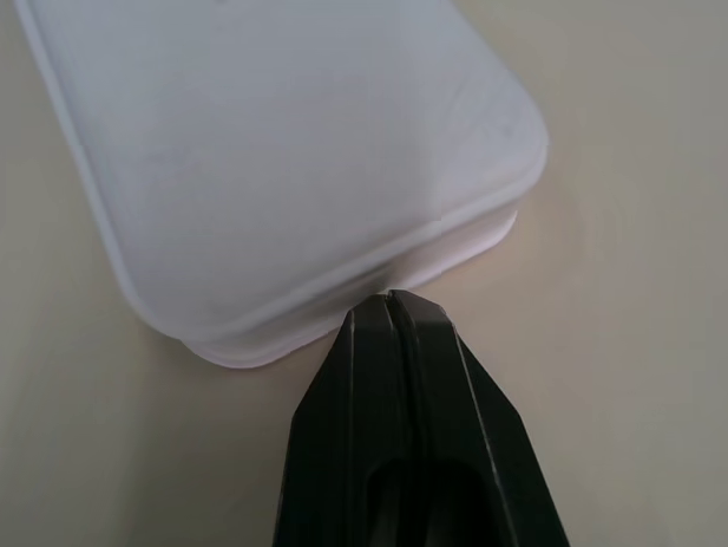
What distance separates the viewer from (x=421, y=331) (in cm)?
6.9

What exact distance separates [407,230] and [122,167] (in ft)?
0.193

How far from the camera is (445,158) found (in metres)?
0.092

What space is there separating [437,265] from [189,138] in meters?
0.056

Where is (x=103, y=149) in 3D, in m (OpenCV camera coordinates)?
(-0.054, -0.026, 0.096)

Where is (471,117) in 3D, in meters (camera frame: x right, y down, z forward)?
(0.022, -0.032, 0.095)

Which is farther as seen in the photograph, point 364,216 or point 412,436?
point 364,216

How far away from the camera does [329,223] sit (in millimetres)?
85

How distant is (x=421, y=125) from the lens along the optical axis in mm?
96

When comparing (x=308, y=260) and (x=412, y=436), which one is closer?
(x=412, y=436)

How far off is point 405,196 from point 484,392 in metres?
0.040

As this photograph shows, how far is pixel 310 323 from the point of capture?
0.089 m

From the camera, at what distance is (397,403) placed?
6.1 cm

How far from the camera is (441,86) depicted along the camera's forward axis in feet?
0.320

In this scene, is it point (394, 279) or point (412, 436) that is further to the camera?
point (394, 279)

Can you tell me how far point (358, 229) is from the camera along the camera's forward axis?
0.084m

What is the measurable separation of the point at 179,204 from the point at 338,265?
0.105 ft

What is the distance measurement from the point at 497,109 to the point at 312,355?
0.063m

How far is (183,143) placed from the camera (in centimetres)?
9.1

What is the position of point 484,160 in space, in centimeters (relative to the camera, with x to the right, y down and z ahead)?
(2.3, -2.2, 9.1)
